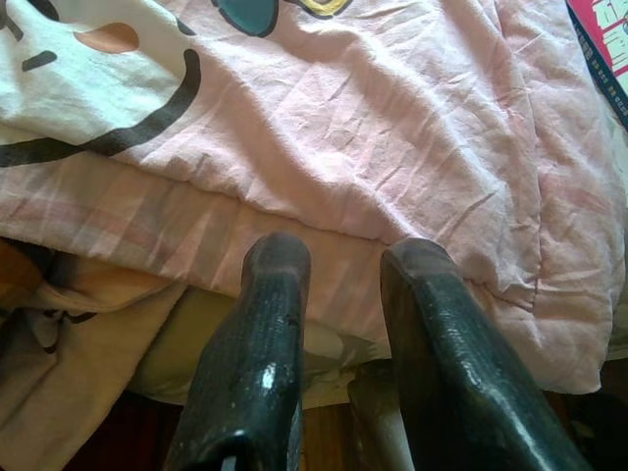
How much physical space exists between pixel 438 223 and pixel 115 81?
183 millimetres

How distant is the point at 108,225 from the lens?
0.191 metres

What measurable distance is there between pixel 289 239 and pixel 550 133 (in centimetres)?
19.7

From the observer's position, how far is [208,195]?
0.204 meters

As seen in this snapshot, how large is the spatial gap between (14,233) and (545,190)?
0.873 ft

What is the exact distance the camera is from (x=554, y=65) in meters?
0.237

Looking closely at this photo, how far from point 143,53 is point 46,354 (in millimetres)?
178

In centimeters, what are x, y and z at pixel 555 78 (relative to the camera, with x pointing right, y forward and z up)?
(14.2, 23.4, 9.3)

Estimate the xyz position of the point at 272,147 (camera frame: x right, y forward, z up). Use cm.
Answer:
(-2.4, 20.9, 4.6)

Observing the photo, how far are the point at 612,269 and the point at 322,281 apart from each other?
0.513ft

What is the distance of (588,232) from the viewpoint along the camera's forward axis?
210mm

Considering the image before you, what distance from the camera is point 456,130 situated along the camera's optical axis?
0.752 ft

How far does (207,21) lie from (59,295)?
19.3cm

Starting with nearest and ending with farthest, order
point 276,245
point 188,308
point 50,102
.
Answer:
point 276,245
point 50,102
point 188,308

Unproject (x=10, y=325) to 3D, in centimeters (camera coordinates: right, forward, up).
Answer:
(-16.5, 20.8, -4.9)

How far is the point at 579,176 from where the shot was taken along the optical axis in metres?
0.215

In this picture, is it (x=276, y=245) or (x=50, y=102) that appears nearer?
(x=276, y=245)

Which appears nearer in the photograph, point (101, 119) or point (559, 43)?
point (101, 119)

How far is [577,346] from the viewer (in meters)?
0.209

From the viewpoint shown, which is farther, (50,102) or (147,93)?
(147,93)

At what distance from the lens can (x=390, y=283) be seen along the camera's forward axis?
0.095 m

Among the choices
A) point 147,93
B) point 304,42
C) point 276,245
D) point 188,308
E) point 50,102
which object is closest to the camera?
point 276,245

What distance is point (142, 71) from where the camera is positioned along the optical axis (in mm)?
207
